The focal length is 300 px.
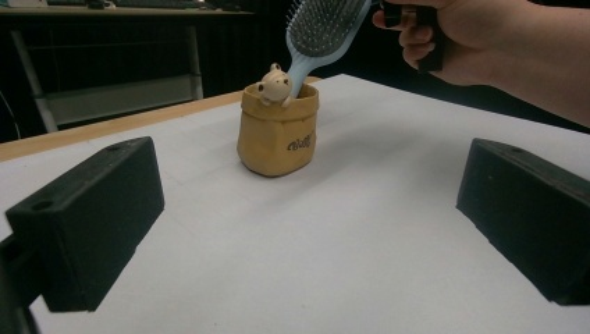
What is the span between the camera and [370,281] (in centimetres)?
20.0

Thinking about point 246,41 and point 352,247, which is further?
point 246,41

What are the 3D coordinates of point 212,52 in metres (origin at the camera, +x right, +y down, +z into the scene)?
(-0.587, -0.812, 2.122)

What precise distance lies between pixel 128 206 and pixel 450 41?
0.343 meters

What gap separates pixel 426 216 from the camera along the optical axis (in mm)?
265

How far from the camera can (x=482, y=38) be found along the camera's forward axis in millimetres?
282

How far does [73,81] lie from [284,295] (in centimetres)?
173.5

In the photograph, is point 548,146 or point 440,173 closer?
point 440,173

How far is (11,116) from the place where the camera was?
4.162 ft

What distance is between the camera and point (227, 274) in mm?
198

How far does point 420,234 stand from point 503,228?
179 mm

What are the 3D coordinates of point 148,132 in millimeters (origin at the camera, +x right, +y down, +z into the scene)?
(-186, -44, 380)

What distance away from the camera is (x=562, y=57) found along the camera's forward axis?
0.827ft

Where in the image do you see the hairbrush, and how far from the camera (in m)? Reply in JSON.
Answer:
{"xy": [320, 28], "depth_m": 0.286}

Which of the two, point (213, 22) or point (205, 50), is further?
point (205, 50)

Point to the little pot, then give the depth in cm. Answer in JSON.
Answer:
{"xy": [276, 135], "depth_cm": 28.2}

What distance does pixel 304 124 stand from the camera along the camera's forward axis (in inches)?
11.62

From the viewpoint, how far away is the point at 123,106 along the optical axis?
1617 millimetres
